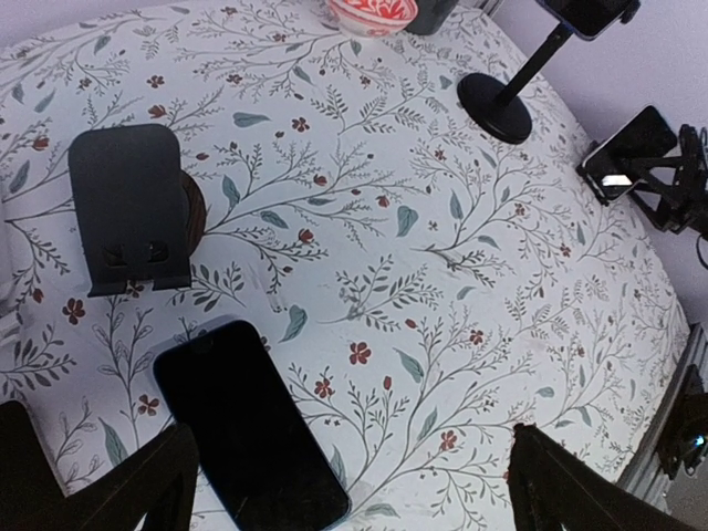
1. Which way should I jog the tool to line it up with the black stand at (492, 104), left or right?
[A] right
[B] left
A
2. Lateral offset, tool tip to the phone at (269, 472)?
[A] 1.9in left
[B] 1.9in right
A
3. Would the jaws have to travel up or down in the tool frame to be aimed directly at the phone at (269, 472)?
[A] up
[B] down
B
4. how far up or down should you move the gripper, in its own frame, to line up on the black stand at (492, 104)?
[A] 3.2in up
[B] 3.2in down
A
